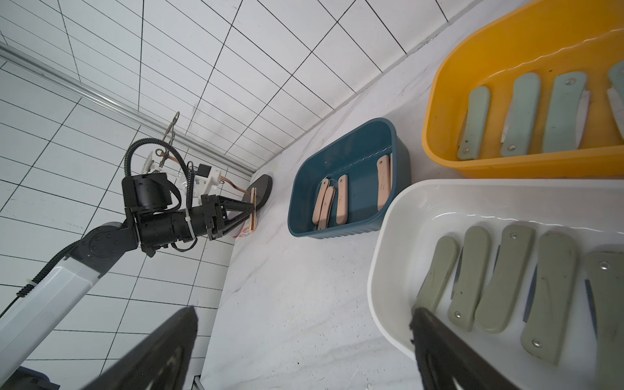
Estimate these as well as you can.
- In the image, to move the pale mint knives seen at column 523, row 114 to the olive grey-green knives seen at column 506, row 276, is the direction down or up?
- Down
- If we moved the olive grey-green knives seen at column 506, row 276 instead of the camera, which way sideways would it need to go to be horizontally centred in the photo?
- Left
